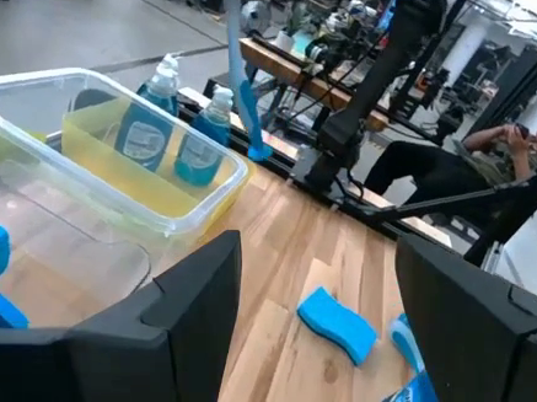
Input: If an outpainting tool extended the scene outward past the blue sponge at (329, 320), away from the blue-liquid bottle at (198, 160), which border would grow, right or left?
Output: right
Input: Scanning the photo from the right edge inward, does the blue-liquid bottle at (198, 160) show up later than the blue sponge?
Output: yes
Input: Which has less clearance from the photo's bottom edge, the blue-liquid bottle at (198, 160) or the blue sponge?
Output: the blue sponge
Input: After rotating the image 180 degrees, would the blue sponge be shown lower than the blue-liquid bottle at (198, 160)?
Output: no
